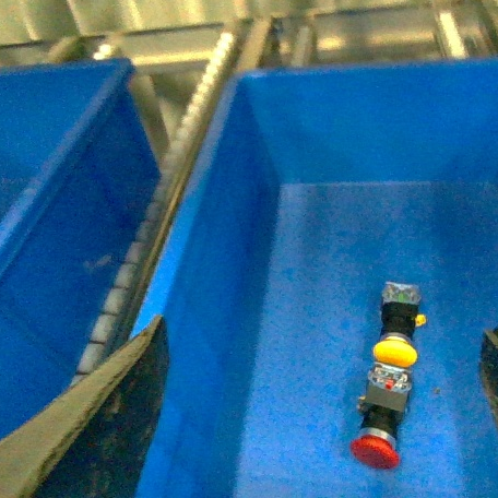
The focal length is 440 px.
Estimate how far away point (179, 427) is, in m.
0.33
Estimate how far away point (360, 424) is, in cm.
37.6
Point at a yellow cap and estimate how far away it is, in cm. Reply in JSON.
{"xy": [394, 351], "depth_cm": 37.9}
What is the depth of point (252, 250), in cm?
53.3
